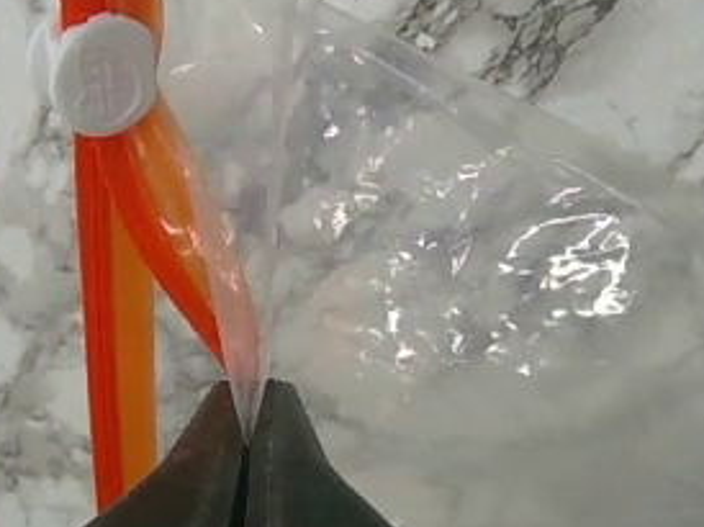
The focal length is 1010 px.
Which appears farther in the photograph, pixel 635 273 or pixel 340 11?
pixel 340 11

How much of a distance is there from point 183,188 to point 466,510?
0.243 metres

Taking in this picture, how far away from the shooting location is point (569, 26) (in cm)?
31.6

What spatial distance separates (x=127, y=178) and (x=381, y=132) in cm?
23.1

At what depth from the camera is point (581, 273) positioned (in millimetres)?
321

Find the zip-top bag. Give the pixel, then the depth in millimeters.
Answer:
[551, 322], 331 millimeters

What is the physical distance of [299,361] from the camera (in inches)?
16.15

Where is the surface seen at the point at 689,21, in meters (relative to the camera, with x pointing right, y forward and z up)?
(0.096, 0.292, 0.069)

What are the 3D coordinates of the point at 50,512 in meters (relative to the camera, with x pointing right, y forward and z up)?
(-0.169, 0.553, -0.139)

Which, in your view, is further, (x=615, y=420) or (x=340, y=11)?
(x=340, y=11)

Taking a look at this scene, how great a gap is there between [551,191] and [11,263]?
34.5 cm

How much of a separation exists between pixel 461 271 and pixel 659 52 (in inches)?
3.88

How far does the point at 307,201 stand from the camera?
0.399 m

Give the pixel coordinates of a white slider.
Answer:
(101, 73)

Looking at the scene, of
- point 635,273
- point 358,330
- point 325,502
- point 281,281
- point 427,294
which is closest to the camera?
point 325,502

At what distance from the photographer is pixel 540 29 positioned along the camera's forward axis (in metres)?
0.323

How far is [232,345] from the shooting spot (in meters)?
0.146

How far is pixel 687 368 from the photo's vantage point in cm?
30.1

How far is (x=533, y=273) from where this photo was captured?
33.3 centimetres
